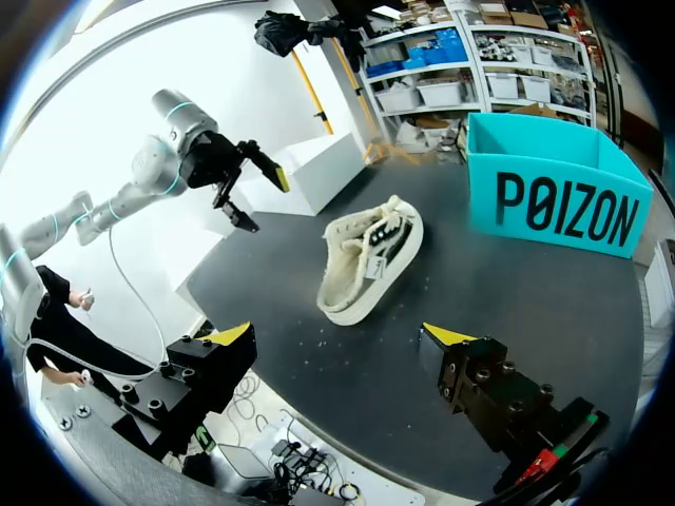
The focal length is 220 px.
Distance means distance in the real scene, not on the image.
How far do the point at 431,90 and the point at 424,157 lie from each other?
0.740m

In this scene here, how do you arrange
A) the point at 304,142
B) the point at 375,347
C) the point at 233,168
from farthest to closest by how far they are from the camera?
the point at 304,142, the point at 233,168, the point at 375,347

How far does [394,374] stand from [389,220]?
0.737 ft

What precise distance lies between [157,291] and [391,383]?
5.741ft

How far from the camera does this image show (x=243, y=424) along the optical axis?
89.3 cm

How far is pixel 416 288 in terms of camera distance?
1.075 ft

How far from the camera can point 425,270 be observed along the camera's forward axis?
0.344 meters

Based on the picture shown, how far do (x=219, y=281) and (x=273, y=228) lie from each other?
0.763 feet

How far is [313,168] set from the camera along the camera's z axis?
57.7cm

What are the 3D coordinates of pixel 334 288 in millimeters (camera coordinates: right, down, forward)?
(-6, 58, 340)

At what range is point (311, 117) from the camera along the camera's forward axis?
184.8 centimetres

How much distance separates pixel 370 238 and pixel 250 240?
0.476 m

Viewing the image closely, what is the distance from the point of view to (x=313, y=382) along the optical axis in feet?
0.906

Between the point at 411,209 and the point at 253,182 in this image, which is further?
the point at 253,182

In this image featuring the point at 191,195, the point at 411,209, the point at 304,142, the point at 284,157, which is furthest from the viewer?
the point at 191,195

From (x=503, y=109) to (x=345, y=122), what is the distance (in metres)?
1.645

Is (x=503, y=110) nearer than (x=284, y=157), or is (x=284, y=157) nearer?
(x=284, y=157)

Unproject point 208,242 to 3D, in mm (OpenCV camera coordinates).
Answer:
(-809, -46, 1220)

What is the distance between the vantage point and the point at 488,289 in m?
0.270

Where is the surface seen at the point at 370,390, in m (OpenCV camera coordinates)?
(0.041, 0.178, 0.241)

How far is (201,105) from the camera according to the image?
1.183 meters

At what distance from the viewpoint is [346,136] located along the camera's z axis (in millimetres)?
645

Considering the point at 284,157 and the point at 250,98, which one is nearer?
the point at 284,157
